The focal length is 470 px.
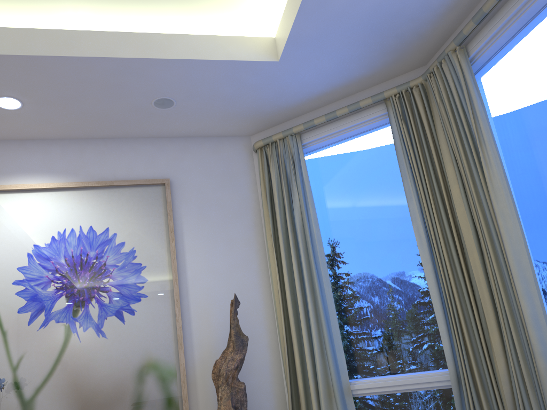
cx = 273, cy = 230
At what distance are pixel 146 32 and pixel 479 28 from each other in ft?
5.37

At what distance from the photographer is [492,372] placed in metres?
2.26

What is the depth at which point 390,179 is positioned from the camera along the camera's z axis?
2804 mm

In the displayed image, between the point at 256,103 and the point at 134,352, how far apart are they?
163 centimetres

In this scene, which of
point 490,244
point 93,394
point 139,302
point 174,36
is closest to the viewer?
point 490,244

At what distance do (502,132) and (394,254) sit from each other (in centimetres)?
86

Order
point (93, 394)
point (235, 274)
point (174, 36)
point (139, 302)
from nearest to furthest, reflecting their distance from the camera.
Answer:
point (174, 36)
point (93, 394)
point (139, 302)
point (235, 274)

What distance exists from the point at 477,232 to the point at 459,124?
21.8 inches

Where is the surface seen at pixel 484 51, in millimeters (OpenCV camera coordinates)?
(1026, -869, 2297)

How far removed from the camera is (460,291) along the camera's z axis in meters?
2.42

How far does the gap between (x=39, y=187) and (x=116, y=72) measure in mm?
910

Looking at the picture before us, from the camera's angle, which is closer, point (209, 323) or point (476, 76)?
point (476, 76)

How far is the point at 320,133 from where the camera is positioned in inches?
118

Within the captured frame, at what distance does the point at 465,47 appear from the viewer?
2359 mm

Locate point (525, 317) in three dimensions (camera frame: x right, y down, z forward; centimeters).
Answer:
(108, 38, 203)

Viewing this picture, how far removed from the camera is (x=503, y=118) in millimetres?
2277

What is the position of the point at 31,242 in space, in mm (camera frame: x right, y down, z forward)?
(-1404, 71, 2747)

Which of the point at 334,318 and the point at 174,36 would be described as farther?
the point at 334,318

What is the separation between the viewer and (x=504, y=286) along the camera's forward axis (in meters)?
2.20

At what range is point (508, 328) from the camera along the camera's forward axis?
2.16m

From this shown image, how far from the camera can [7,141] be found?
290 centimetres

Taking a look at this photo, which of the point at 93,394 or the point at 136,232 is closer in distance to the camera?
the point at 93,394

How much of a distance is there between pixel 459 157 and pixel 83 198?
2173 mm
